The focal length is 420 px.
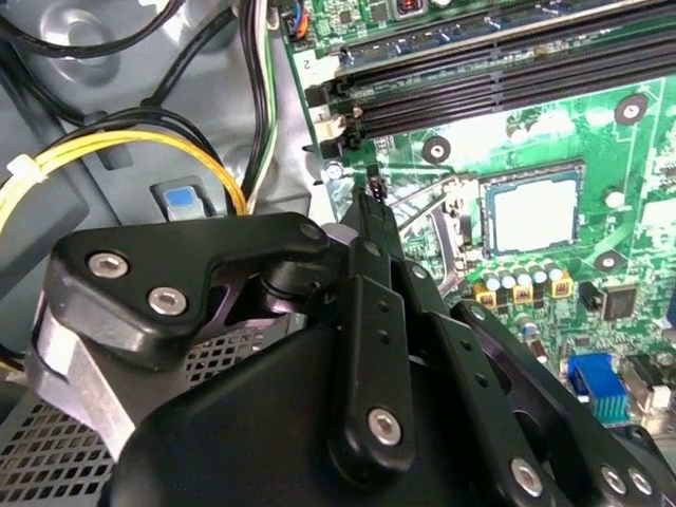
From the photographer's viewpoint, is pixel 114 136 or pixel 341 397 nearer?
pixel 341 397

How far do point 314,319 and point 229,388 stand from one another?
1.63 inches

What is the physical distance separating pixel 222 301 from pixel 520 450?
0.067 meters

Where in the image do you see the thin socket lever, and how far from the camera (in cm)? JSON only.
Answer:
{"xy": [428, 206], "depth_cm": 18.6}

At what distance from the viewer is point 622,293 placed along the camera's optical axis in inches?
8.24

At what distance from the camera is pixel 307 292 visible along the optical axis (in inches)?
4.40

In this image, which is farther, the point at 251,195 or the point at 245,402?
the point at 251,195

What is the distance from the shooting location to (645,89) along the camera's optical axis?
0.155 meters

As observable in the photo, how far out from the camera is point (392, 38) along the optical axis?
140 mm

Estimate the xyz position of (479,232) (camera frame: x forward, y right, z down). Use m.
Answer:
(0.192, 0.065, -0.008)

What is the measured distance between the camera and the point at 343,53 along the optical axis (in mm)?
143

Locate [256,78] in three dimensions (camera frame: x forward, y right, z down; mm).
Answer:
(155, -30, -64)

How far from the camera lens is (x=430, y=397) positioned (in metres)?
0.084

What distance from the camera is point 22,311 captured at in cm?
15.1

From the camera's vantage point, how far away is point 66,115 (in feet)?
0.576

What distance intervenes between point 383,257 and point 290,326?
0.112 ft

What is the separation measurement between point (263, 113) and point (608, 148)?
0.459 feet

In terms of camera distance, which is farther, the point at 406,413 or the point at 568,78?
the point at 568,78
